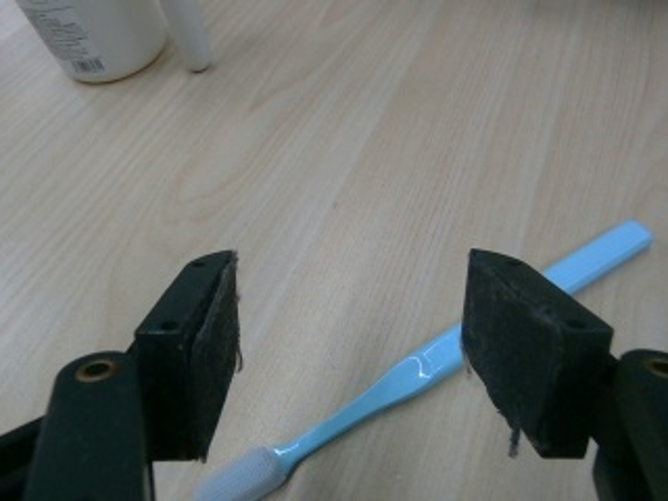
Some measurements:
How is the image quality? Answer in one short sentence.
The image is a little soft and low in resolution, but the main objects are easy to make out.
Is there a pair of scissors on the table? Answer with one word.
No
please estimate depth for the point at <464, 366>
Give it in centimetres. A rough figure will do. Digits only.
16
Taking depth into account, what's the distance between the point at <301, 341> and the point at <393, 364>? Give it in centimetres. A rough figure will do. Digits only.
3
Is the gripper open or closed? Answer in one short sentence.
The gripper is open, with a wide gap between its two fingers.
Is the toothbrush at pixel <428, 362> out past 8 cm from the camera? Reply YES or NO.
YES
